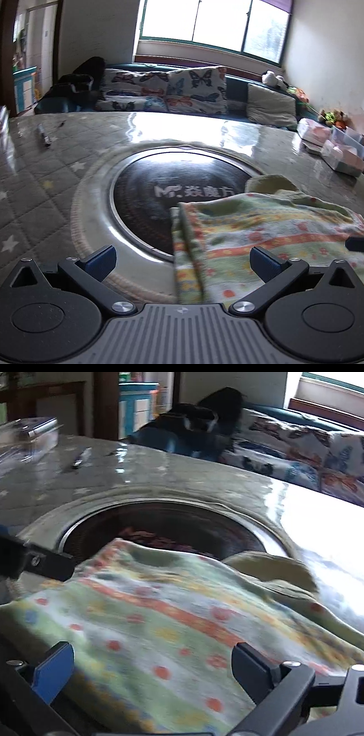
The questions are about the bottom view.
Q1. The surface at 299,496 is how far from the camera in centimeters? Tell me briefly.
A1. It's roughly 51.9 cm from the lens.

Q2. Looking at this photo, what's the depth of the surface at 258,581 in centimeters? Tell me briefly.
A2. It's 26.6 cm away.

Q3. How far would I have to move to get from the surface at 27,512 to the surface at 347,421 in a straight line in centimeters? Tell me briefly.
A3. Looks like 228.3 cm.

